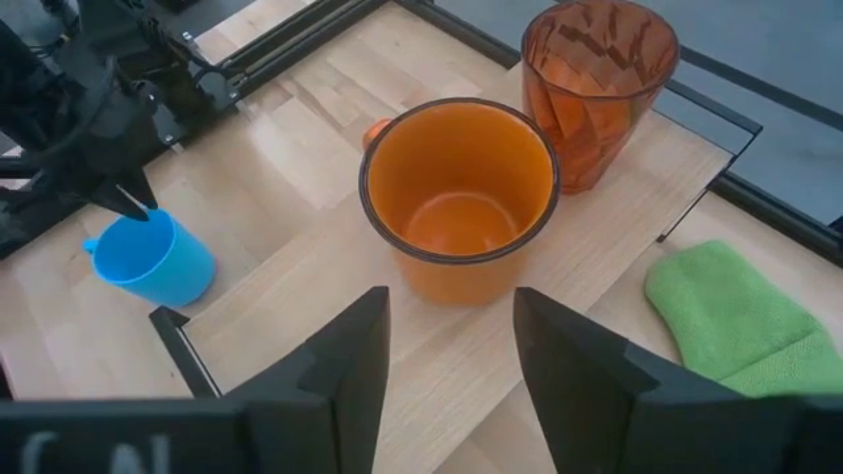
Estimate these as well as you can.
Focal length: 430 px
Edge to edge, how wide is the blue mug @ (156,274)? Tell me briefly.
Probably around 80 mm.
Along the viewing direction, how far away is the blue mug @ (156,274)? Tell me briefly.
Approximately 421 mm.
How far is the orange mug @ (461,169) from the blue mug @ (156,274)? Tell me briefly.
roughly 325 mm
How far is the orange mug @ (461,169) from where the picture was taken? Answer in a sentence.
I'd say 306 mm.
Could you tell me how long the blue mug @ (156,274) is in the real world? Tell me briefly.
Roughly 116 mm.
